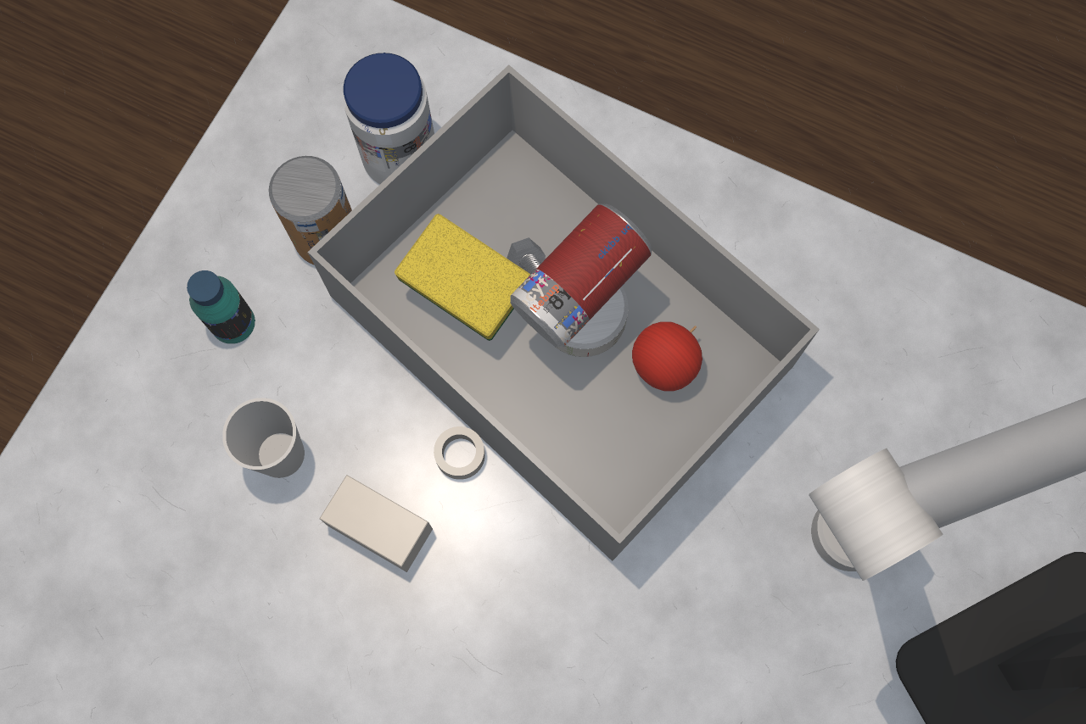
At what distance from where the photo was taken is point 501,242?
4.000ft

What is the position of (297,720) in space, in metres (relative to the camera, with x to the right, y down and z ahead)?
(-0.221, 0.322, 1.094)

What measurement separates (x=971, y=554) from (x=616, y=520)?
1.091ft

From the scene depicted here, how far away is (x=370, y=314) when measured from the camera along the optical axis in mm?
1092

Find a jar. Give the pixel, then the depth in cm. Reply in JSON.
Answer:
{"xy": [386, 112], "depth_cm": 110.3}

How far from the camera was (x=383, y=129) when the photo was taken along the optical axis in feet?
3.661

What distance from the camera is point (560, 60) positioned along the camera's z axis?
2077 mm

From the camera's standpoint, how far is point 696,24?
2.096 metres

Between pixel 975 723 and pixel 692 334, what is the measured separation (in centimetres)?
43.6

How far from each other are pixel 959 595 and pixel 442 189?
0.630 meters

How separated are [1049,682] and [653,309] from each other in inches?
19.06

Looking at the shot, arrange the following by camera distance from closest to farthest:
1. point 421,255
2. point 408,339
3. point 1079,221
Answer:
1. point 408,339
2. point 421,255
3. point 1079,221

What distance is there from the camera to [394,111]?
43.42 inches

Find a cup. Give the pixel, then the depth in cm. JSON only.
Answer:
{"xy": [264, 438], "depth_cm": 115.9}

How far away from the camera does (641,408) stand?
117.1 cm

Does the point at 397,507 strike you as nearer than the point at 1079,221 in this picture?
Yes

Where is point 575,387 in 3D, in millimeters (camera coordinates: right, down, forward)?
(32, 25, 1177)

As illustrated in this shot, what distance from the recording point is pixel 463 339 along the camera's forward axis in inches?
46.88

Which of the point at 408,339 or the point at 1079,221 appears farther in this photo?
the point at 1079,221
